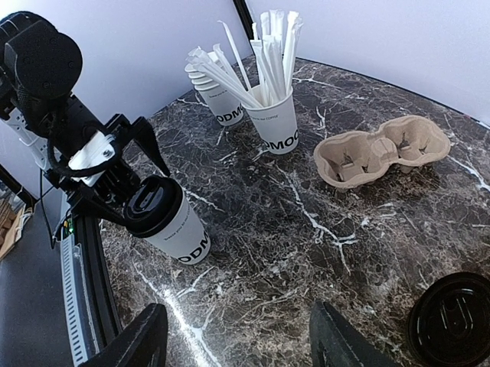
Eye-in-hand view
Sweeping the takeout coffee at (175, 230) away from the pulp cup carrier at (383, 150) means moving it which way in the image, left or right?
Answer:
left
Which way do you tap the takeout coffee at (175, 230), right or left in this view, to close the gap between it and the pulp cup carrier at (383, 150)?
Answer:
right
